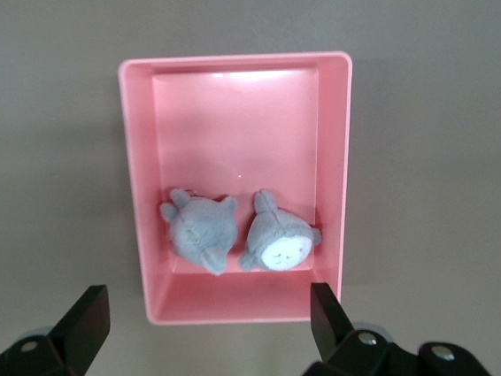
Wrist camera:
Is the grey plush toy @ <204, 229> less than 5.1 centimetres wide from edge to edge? No
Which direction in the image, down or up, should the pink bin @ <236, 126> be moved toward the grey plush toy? Down
